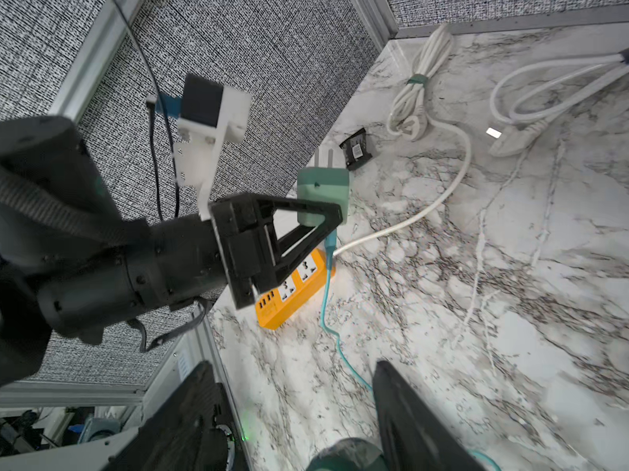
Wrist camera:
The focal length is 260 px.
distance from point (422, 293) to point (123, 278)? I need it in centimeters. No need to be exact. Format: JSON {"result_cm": 32}
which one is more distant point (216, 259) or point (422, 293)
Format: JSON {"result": "point (422, 293)"}
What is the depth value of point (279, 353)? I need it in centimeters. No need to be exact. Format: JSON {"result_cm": 45}
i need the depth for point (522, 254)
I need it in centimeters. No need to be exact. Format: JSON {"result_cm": 30}
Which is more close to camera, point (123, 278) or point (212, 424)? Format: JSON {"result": "point (123, 278)"}
